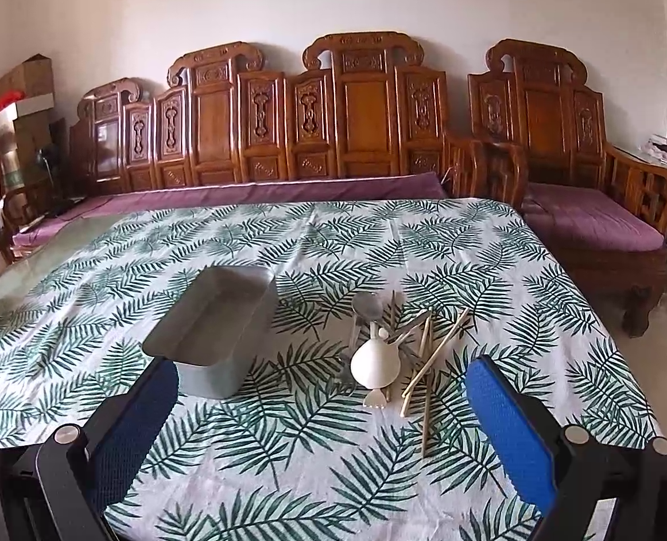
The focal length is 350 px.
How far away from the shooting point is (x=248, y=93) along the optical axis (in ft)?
4.666

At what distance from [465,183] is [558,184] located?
673 millimetres

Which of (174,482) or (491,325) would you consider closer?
(174,482)

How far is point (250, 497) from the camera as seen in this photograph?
0.262 meters

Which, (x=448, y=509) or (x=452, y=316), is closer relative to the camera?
(x=448, y=509)

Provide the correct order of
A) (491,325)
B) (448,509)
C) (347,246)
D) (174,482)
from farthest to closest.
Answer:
(347,246)
(491,325)
(174,482)
(448,509)

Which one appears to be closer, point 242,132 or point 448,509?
point 448,509

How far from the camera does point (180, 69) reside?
1409mm

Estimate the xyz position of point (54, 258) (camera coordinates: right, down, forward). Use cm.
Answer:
(-73.5, -2.6, 72.2)

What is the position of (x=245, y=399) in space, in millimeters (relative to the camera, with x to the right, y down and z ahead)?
(-96, 144, 367)

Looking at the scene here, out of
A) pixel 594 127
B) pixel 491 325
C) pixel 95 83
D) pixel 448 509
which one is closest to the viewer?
pixel 448 509

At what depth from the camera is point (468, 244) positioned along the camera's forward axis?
65.1cm

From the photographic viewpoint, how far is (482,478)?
0.856ft

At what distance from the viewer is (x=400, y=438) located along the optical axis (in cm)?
31.4

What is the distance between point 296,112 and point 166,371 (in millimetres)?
1511

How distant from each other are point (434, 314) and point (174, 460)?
0.375m

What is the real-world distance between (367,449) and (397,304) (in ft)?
0.790

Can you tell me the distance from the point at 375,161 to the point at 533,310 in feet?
3.661

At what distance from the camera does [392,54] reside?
1.280 meters

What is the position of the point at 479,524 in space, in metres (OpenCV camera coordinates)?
(0.124, 0.213, 0.221)

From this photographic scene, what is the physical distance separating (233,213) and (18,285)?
23.92 inches

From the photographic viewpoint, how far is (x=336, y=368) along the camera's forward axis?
40.3 cm

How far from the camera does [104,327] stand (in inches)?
18.84
